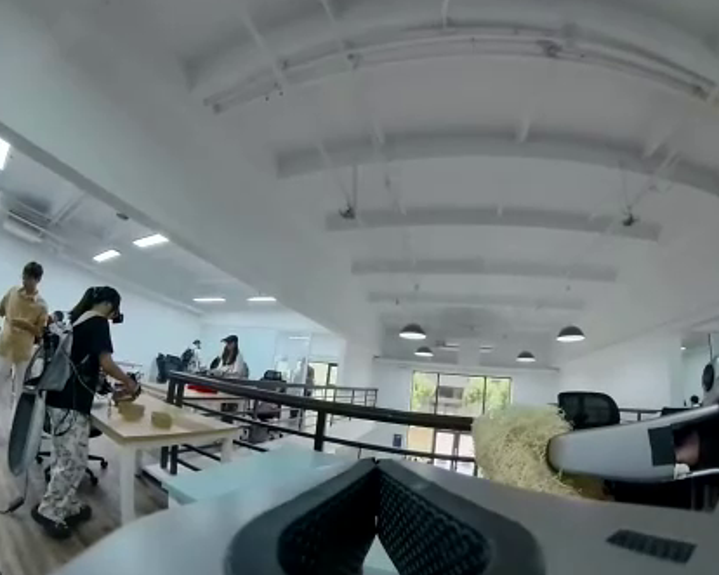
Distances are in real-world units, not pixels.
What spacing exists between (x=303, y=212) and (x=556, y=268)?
4714 millimetres

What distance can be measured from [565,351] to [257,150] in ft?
27.266

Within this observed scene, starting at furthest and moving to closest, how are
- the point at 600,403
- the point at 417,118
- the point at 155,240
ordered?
the point at 155,240
the point at 417,118
the point at 600,403

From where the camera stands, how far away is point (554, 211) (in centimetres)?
327.1

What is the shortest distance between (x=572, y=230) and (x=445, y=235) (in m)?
2.015

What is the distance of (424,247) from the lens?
4.743 metres

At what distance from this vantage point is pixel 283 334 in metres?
6.105

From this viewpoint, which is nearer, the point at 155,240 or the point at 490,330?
the point at 155,240

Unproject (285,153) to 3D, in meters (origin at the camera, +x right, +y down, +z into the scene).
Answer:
(-0.901, -1.657, 3.078)

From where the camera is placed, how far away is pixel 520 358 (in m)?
6.100

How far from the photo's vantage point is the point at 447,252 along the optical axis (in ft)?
15.761

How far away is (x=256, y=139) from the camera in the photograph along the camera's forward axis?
2815mm

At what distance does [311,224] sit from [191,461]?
364.3 centimetres

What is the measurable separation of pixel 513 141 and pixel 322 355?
5.421 metres

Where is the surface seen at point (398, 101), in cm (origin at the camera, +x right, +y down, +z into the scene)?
(35.0, -180.4, 230.0)

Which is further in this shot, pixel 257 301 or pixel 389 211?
pixel 257 301

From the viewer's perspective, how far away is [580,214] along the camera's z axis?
315.2 cm

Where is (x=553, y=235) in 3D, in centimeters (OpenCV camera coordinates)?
(308.1, -94.3, 362.9)

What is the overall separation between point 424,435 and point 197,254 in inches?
303.33

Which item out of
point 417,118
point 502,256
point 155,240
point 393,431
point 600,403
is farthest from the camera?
point 393,431

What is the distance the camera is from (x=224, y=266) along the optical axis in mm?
2641

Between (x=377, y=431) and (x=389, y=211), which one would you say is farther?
(x=377, y=431)

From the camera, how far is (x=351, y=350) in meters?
6.269
